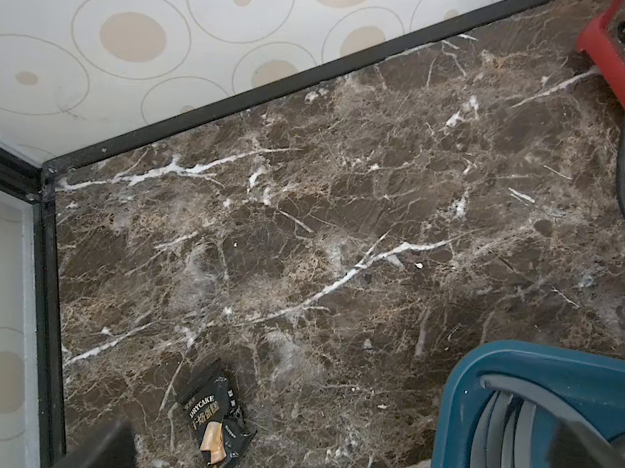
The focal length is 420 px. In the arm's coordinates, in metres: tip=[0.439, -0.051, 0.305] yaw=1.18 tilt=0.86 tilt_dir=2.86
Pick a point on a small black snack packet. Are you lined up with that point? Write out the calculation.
Small black snack packet: at (212, 407)
Where the gripper would land, going straight down: (388, 399)
Gap right in the image ~ -0.149 m
Gap up in the image ~ -0.005 m
Image right, in the arm's axes = (cos(yaw), sin(yaw)) = (cos(1.18), sin(1.18)) = (0.381, 0.925)
Image up, in the arm's axes = (-sin(yaw), cos(yaw)) = (-0.925, 0.381)
Move = gap right * image right + gap up * image up = -0.149 * (0.381, 0.925) + (-0.005) * (-0.925, 0.381) = (-0.052, -0.140) m
Target = tip + move = (0.439, -0.051) + (-0.052, -0.140) = (0.387, -0.191) m
Distance to move = sqrt((-0.052)**2 + (-0.140)**2) = 0.149 m
Lined up (within 0.02 m)? 0.149 >= 0.02, so no
